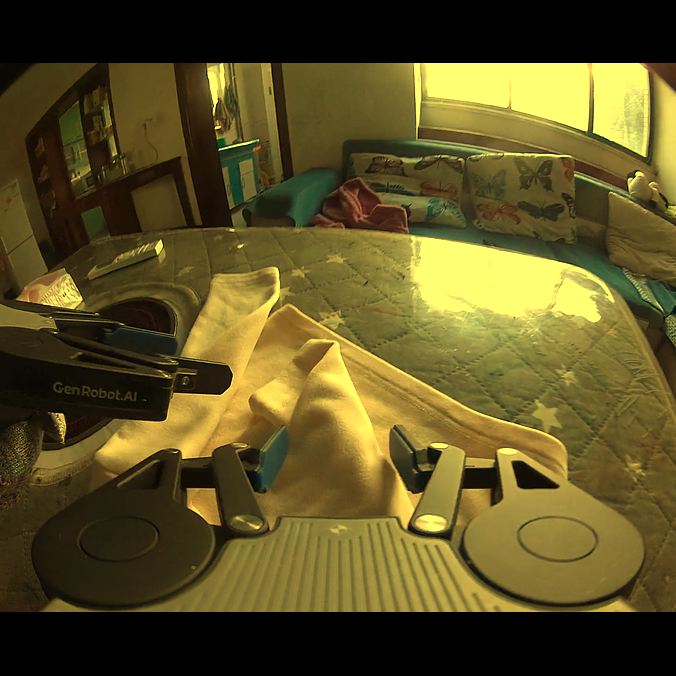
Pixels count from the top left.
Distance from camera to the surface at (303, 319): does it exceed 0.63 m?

No.

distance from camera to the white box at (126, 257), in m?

0.446 m.

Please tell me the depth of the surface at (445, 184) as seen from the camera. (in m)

1.349 m.

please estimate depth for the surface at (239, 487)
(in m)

0.073 m.

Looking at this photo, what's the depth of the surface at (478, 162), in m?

1.247 m.

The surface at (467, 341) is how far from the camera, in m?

0.248 m.

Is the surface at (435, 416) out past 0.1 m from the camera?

Yes.

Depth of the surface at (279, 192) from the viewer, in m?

1.160 m.

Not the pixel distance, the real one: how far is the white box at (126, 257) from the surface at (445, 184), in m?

1.459 m.

